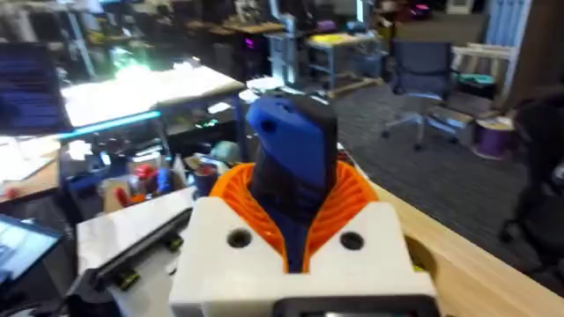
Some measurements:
- Distance of the spot at pixel (371, 156) from the lens? Give it in feet. Round it.
- 9 feet
- Does the camera see the spot at pixel (514, 12) at a greater distance than the spot at pixel (449, 92)?
- yes
- Depth estimate for the spot at pixel (36, 276), please. Give it in feet. Round it.
- 4 feet
- Depth reading at the spot at pixel (295, 25)? Give it in feet. Round it.
- 14 feet
- what depth is the spot at pixel (411, 180) at
Give it in feet. Round it.
- 8 feet
- Report the depth value at the spot at pixel (170, 91). Give it in feet. Round it.
- 8 feet
